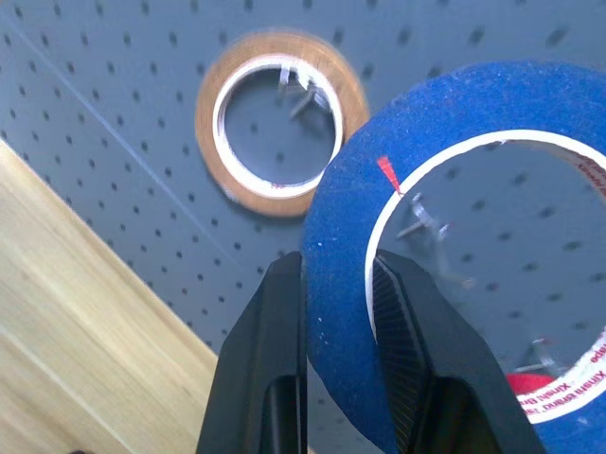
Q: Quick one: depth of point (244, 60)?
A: Depth: 21.7cm.
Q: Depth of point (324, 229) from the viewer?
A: Somewhere near 9.6cm.
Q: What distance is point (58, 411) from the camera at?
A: About 27.7cm.
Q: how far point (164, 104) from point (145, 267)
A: Roughly 15.2cm in a straight line.
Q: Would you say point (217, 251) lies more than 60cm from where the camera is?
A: no
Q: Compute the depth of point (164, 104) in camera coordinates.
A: Depth: 25.2cm.
